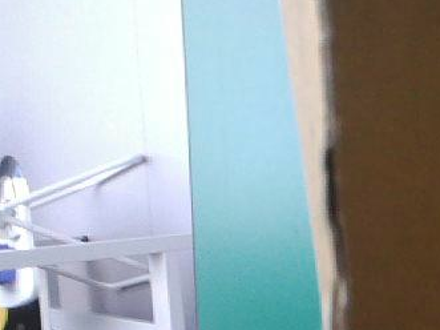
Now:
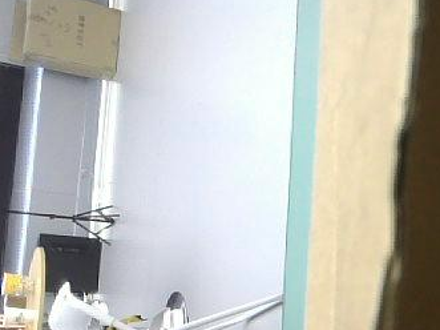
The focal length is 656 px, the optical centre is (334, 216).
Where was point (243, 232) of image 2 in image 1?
[83, 87]
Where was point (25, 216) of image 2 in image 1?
out of view
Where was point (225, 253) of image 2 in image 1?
[63, 111]
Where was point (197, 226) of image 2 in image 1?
[24, 81]
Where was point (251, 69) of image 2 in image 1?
out of view
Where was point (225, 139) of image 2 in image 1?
out of view
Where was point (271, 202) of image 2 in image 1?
[114, 54]
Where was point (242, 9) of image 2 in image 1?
out of view
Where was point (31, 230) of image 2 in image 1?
out of view
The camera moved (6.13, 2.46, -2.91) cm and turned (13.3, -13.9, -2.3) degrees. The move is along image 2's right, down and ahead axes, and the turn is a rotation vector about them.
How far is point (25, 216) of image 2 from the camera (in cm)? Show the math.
Match in image 1: out of view, so can't triangulate
Depth by eye ≈ 405.5 cm
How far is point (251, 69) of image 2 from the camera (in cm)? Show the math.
Match in image 1: out of view, so can't triangulate
Depth by eye ≈ 244.5 cm
